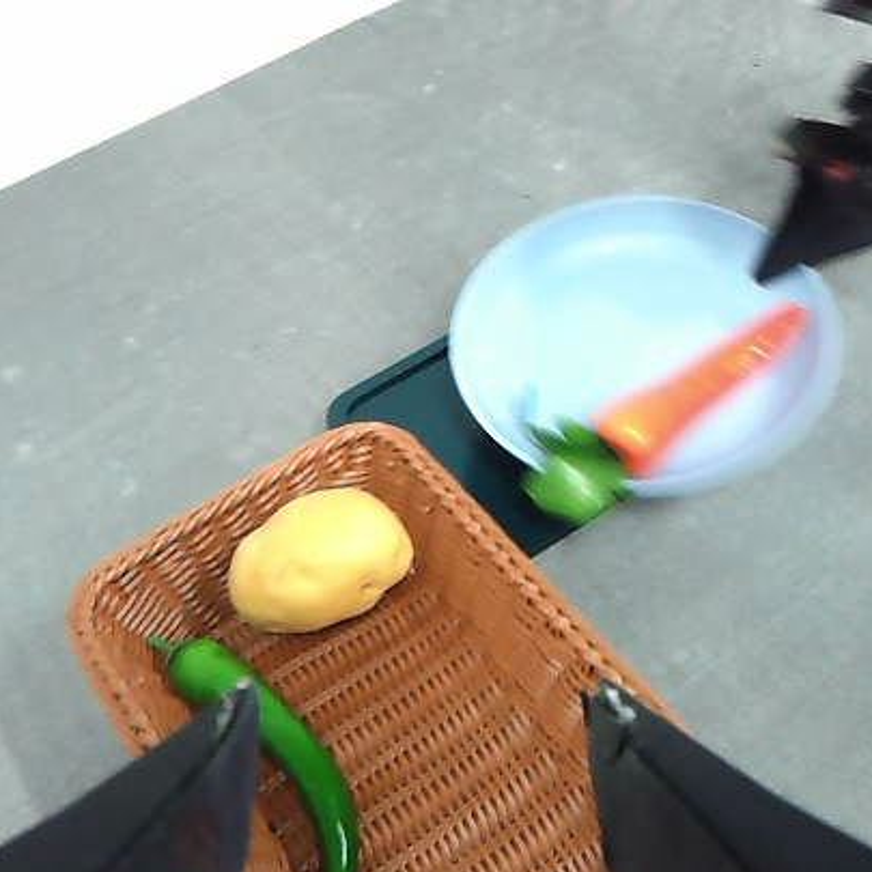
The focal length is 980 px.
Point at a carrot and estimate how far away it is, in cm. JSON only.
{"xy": [647, 420], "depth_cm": 54.4}
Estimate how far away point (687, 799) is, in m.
0.095
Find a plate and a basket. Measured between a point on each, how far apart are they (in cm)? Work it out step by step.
Plate: at (603, 296), depth: about 63.9 cm
Basket: at (444, 694), depth: about 48.3 cm
Difference across the image: about 25.6 cm
Depth difference = 63.9 - 48.3 = 15.6 cm
Total distance = sqrt(difference across the image^2 + depth difference^2) = sqrt(25.6^2 + 15.6^2) = 30.0 cm
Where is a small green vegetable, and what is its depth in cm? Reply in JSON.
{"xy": [205, 668], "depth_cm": 47.1}
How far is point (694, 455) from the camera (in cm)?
54.9
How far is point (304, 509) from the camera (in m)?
0.482
